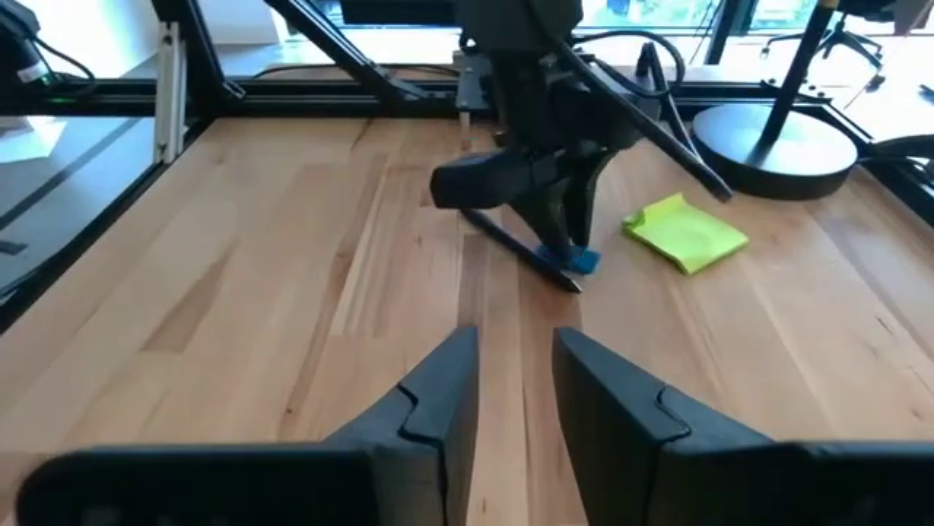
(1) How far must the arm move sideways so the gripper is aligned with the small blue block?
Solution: right by 74 millimeters
